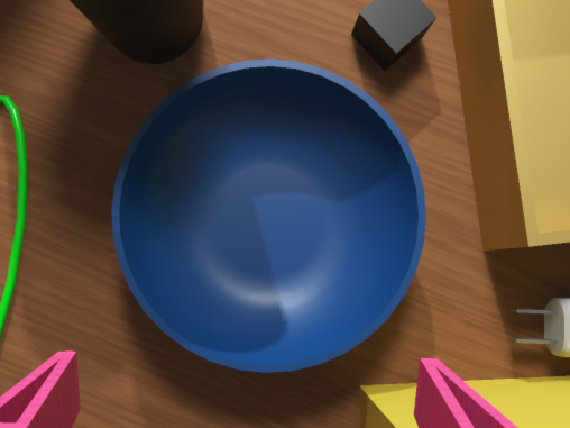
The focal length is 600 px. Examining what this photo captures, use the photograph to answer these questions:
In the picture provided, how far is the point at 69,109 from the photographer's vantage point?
0.27m

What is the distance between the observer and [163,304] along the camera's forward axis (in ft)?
0.79

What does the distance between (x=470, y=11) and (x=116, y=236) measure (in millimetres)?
175

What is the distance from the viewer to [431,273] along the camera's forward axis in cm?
27.5

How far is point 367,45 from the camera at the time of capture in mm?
277

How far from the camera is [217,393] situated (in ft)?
0.87

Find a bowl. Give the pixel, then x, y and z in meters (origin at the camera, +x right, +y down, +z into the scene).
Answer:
[268,216], at (-0.008, 0.001, 0.270)

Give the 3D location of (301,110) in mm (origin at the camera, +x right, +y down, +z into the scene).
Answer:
(7, -45, 263)

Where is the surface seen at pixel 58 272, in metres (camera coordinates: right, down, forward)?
(-0.103, 0.027, 0.267)

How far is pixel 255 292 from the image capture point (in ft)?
0.87

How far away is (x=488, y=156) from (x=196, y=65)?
0.14 metres

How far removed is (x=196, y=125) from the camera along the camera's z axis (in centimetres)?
25.8

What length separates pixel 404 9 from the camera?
0.26 metres

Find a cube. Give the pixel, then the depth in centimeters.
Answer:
(392, 24), 26.0 centimeters
